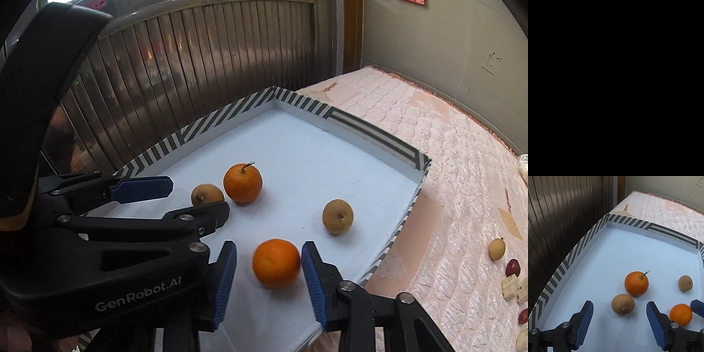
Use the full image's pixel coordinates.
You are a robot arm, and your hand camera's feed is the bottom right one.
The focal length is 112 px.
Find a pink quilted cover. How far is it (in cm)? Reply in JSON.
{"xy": [684, 216], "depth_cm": 33.6}
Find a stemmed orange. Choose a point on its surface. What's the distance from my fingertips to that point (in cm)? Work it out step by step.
Where the fingertips would meet: at (618, 306), depth ~ 13.1 cm
Stemmed orange: at (636, 283), depth ~ 13.3 cm
Ahead = object depth - fingertip depth = 13.3 - 13.1 = 0.2 cm
Right of the fingertips ~ 2.1 cm
Down from the fingertips ~ -2.7 cm
Straight-line distance = sqrt(ahead**2 + right**2 + down**2) = sqrt(0.2**2 + 2.1**2 + (-2.7)**2) = 3.4 cm
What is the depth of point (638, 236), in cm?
22.7
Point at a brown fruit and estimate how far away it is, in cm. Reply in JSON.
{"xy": [623, 304], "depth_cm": 11.1}
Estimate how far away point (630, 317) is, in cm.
13.8
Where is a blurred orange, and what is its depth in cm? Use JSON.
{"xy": [680, 315], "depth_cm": 11.4}
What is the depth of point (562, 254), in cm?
35.7
